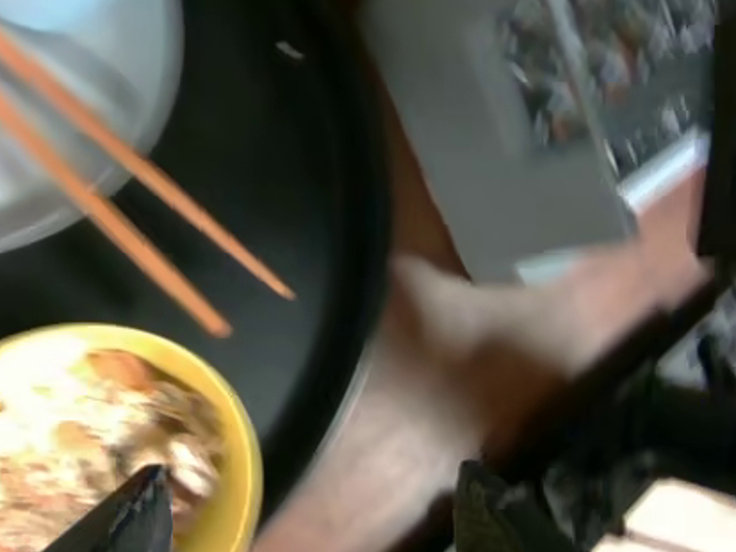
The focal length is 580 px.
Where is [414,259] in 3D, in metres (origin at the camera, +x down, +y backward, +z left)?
(-0.009, -0.321, -0.024)

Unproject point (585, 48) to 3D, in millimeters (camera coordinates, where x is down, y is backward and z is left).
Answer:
(-135, -358, -128)

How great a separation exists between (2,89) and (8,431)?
0.13 meters

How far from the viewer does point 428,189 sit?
0.33 meters

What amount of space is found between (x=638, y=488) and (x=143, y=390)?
0.31 metres

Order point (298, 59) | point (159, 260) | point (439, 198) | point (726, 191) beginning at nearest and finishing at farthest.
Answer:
point (726, 191)
point (159, 260)
point (298, 59)
point (439, 198)

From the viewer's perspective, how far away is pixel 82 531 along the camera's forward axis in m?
0.07

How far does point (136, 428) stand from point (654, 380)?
1.040 feet

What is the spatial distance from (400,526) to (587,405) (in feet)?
0.50

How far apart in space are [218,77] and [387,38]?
0.292 feet

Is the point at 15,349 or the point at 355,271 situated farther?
the point at 355,271

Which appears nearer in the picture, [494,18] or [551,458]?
[494,18]

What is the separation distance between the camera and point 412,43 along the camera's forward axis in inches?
11.18

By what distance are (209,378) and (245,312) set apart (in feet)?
0.20

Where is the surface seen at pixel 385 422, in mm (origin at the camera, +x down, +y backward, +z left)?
(79, -311, -9)

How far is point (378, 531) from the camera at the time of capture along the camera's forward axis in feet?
1.01

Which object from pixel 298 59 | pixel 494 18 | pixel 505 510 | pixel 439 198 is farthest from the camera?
pixel 439 198

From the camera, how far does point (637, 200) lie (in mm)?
355

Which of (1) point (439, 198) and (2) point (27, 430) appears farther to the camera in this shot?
(1) point (439, 198)

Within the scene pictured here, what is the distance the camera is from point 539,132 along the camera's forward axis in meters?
0.27

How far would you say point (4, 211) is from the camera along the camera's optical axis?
20.9 centimetres

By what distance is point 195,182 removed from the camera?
9.99 inches

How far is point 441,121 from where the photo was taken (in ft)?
0.97
